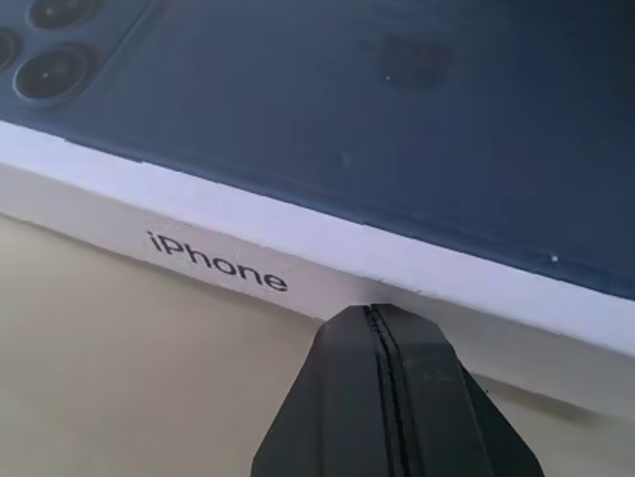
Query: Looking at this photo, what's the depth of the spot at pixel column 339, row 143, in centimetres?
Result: 10.3 centimetres, roughly.
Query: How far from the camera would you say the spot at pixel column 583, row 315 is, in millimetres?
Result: 83 millimetres, roughly.
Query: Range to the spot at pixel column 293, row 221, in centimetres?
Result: I'd estimate 9.3 centimetres.
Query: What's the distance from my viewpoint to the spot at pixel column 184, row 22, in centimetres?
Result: About 12.2 centimetres from the camera.
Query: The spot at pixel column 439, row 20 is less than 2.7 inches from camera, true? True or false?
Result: False.
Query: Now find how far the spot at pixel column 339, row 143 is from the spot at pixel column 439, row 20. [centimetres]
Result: Best guess: 3.5 centimetres.
